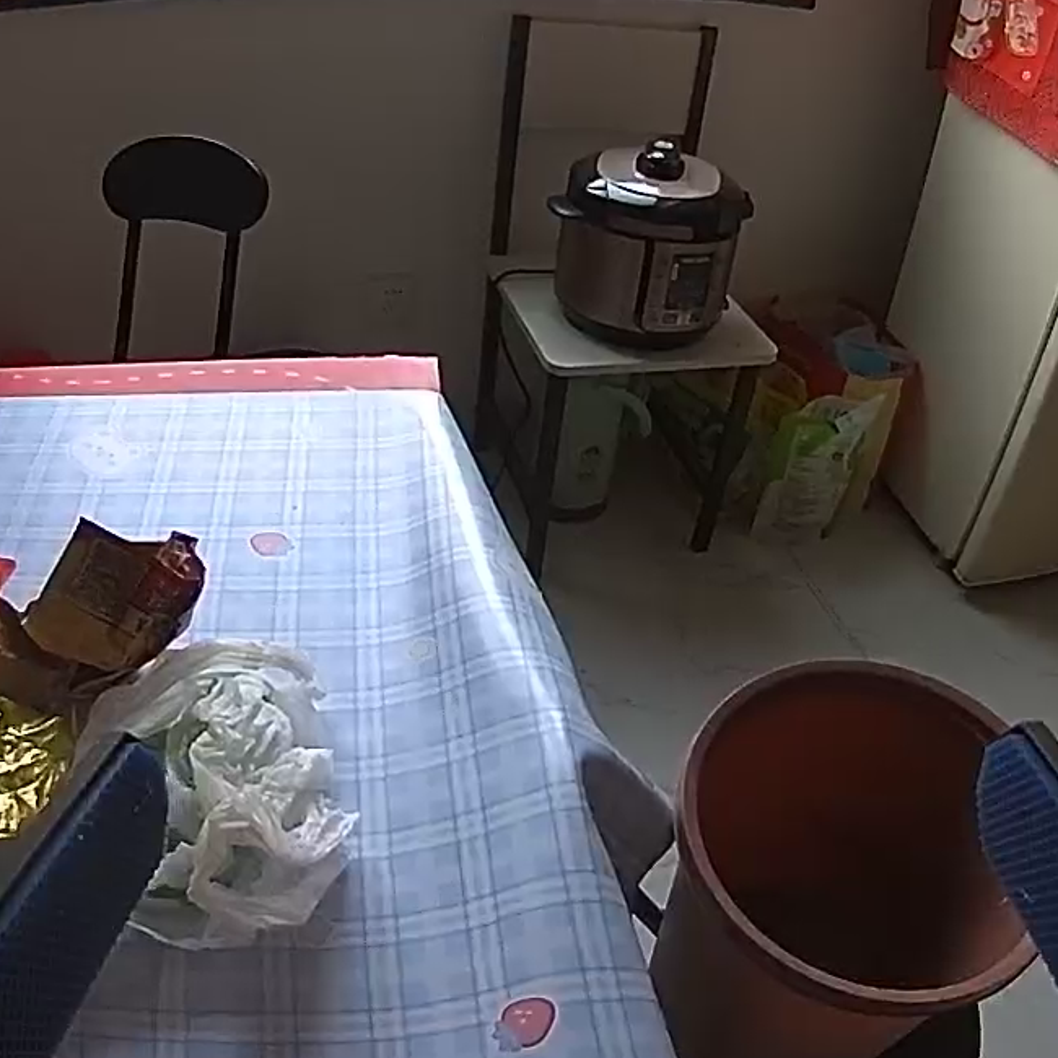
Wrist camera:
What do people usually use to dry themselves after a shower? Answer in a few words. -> A towel
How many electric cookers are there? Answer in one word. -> One
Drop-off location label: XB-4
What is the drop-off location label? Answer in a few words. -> XB-4
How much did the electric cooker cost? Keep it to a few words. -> Can't tell from the photo
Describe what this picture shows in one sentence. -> A gripper is held near a table with a checked cloth and crumpled wrappers and a plastic bag on it, with an open brown bin beside it and an electric cooker on a chair behind.
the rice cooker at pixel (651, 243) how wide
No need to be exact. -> 27 cm
